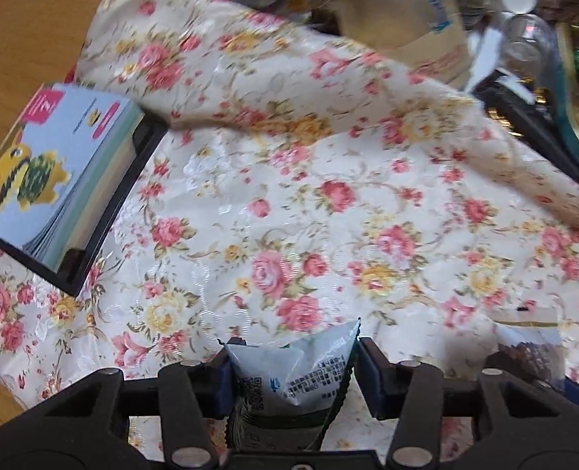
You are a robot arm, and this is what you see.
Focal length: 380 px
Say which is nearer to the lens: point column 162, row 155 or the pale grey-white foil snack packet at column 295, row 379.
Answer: the pale grey-white foil snack packet at column 295, row 379
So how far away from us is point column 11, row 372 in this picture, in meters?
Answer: ~0.215 meters
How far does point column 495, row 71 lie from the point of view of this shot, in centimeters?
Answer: ~29.6 centimeters
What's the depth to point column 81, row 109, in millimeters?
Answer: ~249 millimeters
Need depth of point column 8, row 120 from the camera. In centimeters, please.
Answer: ~66.6 centimeters
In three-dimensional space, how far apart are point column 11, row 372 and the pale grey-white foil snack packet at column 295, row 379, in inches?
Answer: ~9.5 inches
